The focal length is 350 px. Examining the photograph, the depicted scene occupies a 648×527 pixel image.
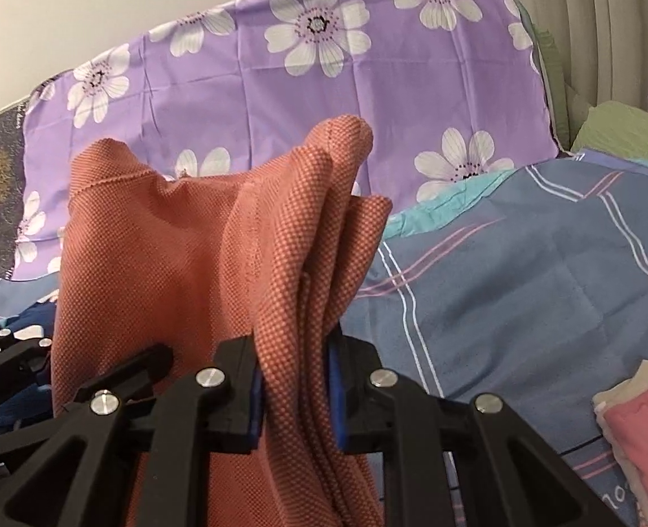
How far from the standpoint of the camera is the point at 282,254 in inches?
3.78

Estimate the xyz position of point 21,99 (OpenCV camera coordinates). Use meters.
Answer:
(-0.959, -0.490, 0.684)

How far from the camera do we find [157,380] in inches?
5.39

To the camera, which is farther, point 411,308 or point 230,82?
point 230,82

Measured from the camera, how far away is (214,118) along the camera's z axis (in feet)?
2.246

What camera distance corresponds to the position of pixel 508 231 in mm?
398

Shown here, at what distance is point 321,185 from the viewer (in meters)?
0.102

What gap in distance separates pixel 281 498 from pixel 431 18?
87.9 cm

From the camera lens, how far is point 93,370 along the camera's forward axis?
11.8cm

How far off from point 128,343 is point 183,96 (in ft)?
2.346

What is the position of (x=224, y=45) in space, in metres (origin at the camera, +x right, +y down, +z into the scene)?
(-0.221, -0.491, 0.650)

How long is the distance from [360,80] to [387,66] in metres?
0.072

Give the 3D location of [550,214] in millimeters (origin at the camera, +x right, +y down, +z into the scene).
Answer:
(296, -53, 378)

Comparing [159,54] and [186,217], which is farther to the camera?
[159,54]

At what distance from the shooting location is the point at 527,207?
41.2 centimetres

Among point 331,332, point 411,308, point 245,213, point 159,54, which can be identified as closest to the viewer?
point 331,332

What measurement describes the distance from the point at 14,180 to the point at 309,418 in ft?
3.775

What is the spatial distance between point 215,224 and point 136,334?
7.4cm

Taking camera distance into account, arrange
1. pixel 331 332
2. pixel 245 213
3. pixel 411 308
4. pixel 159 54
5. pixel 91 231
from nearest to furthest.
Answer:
pixel 331 332, pixel 91 231, pixel 245 213, pixel 411 308, pixel 159 54

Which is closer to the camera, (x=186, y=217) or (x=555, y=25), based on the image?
(x=186, y=217)

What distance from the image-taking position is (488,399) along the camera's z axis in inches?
2.87

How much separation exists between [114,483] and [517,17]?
102.4cm

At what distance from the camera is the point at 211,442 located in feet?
0.229
